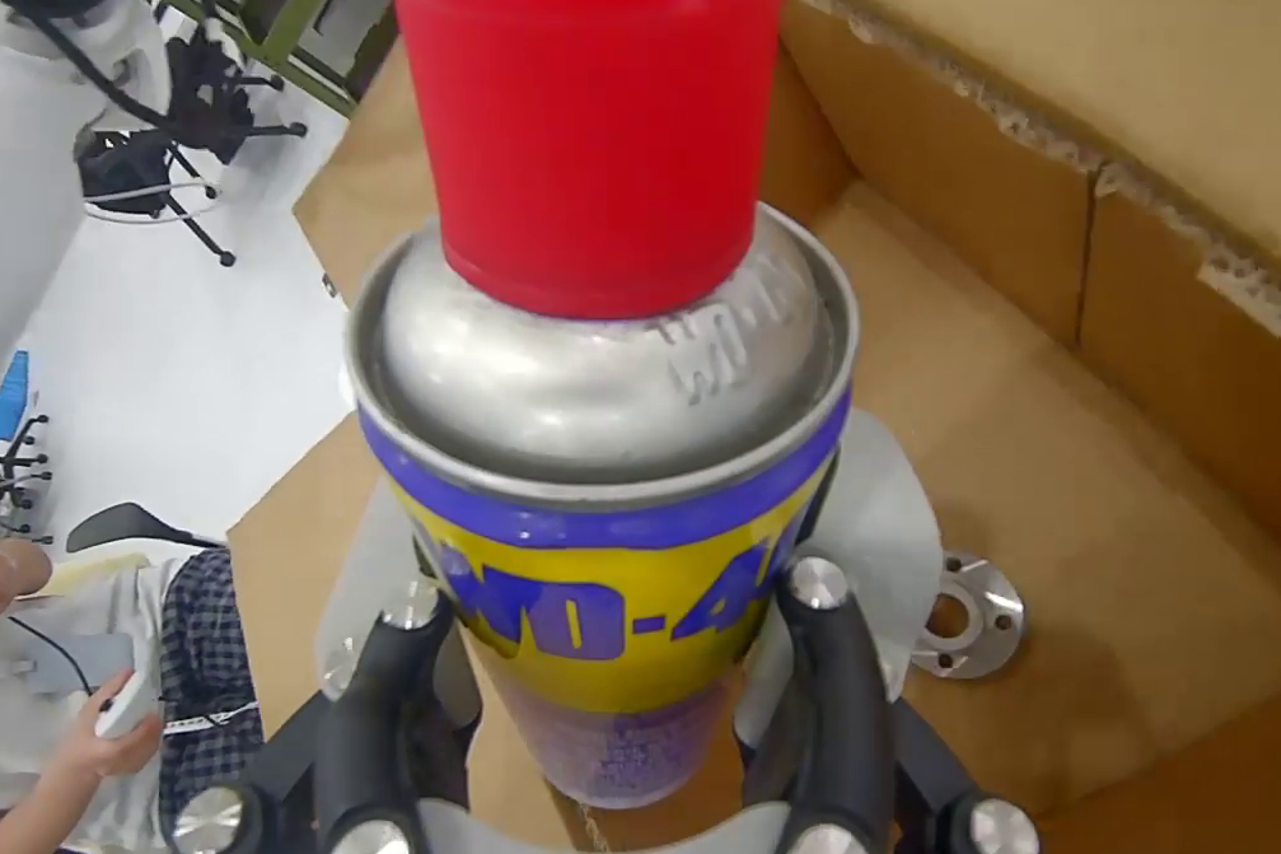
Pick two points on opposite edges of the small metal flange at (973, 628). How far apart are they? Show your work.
Real size: about 5.2 cm
Edge pixels: (956, 679), (994, 567)
Size in pixels = sqrt((994 - 956)^2 + (679 - 567)^2) = 118 px
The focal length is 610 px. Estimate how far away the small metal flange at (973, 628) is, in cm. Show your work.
Distance from the camera = focal length * real size / size in pixels = 610 * 5.2 / 118 = 26.9 cm
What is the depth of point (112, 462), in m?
2.38
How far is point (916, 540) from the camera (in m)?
0.10
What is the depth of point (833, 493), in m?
0.10
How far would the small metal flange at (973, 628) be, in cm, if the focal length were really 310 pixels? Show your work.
Distance from the camera = focal length * real size / size in pixels = 310 * 5.2 / 118 = 13.7 cm
